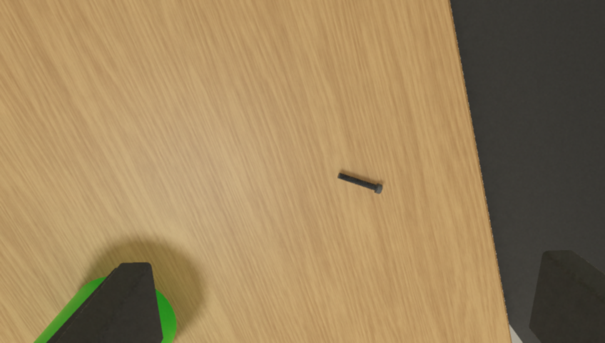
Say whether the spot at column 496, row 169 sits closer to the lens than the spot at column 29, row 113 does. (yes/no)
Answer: no
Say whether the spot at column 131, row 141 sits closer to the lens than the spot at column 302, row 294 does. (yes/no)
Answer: yes
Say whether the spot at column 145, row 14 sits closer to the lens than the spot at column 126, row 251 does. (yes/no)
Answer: yes
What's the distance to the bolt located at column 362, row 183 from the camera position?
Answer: 0.290 m from the camera.
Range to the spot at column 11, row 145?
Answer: It's 0.285 m away.
